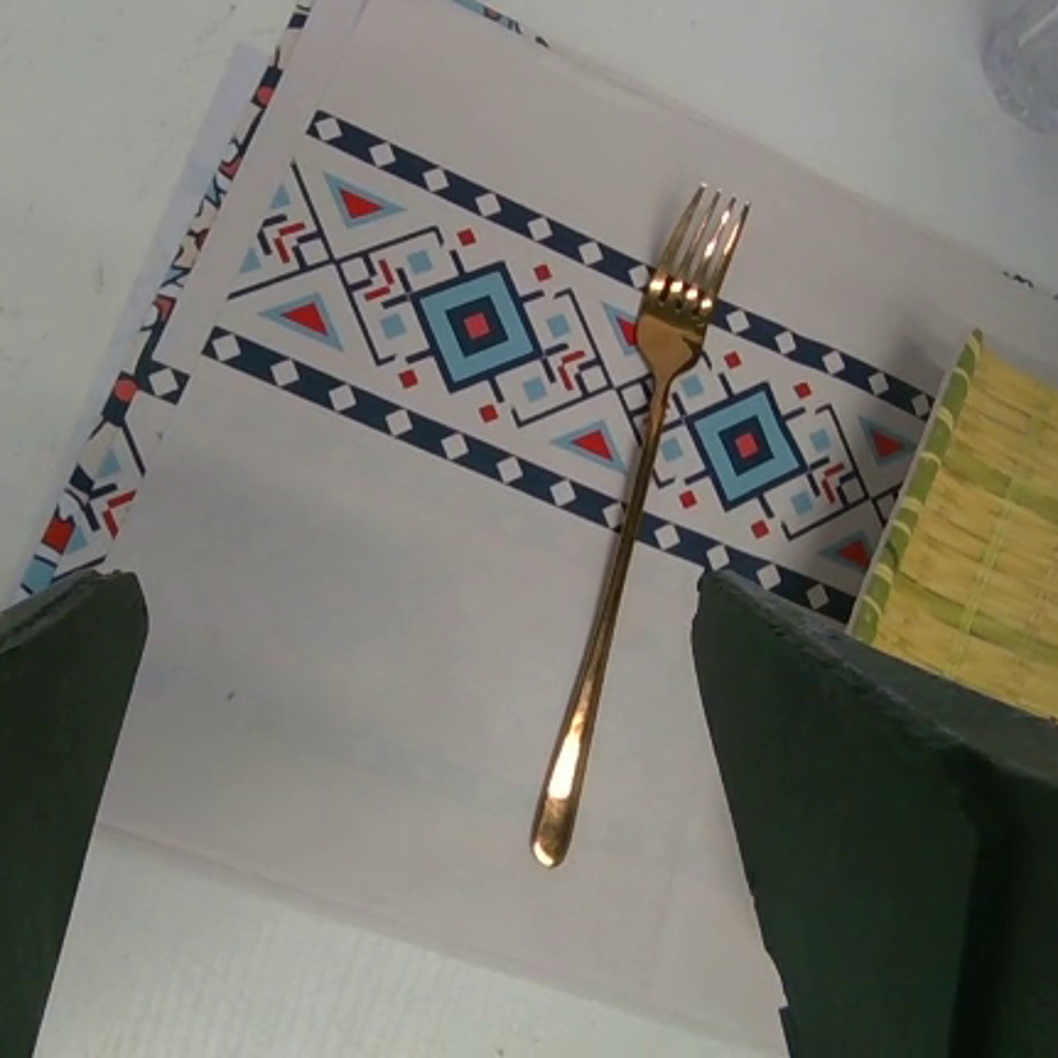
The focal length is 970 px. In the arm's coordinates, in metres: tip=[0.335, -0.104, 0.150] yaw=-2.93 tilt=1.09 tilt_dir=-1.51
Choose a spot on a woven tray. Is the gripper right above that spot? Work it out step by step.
Woven tray: pixel (1032, 573)
Where the gripper would land: (292, 628)
Offset right in the picture ≈ 0.237 m
Offset up in the picture ≈ 0.020 m
Picture right, in the arm's axes = (cos(yaw), sin(yaw)) = (cos(-2.93), sin(-2.93)) = (-0.978, -0.210)
Picture up, in the arm's axes = (-sin(yaw), cos(yaw)) = (0.210, -0.978)
Move = offset right × picture right + offset up × picture up = 0.237 × (-0.978, -0.210) + 0.020 × (0.210, -0.978) = (-0.228, -0.069) m
New position = tip + move = (0.335, -0.104) + (-0.228, -0.069) = (0.107, -0.173) m
Length of the move = √((-0.228)² + (-0.069)²) = 0.238 m
Lined up (within 0.02 m)? 0.238 ≥ 0.02, so no
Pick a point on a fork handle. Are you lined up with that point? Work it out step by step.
Fork handle: pixel (568, 764)
Where the gripper would land: (292, 628)
Offset right in the picture ≈ 0.083 m
Offset up in the picture ≈ -0.039 m
Picture right, in the arm's axes = (cos(yaw), sin(yaw)) = (cos(-2.93), sin(-2.93)) = (-0.978, -0.210)
Picture up, in the arm's axes = (-sin(yaw), cos(yaw)) = (0.210, -0.978)
Move = offset right × picture right + offset up × picture up = 0.083 × (-0.978, -0.210) + (-0.039) × (0.210, -0.978) = (-0.089, 0.021) m
New position = tip + move = (0.335, -0.104) + (-0.089, 0.021) = (0.246, -0.083) m
Length of the move = √((-0.089)² + 0.021²) = 0.091 m
Lined up (within 0.02 m)? 0.091 ≥ 0.02, so no
